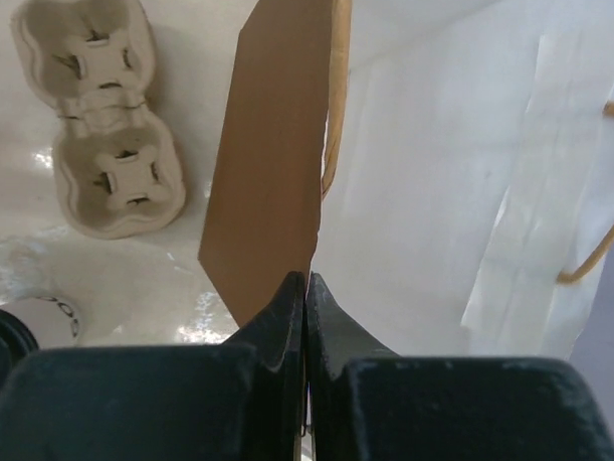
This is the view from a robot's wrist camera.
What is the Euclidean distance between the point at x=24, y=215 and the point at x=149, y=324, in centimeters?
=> Straight line: 16.4 centimeters.
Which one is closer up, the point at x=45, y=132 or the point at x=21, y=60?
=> It's the point at x=21, y=60.
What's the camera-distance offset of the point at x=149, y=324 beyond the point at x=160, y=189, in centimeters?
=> It's 6.7 centimeters farther away.
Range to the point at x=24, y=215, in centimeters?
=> Estimated at 39.3 centimeters.
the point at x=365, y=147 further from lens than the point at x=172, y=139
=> yes
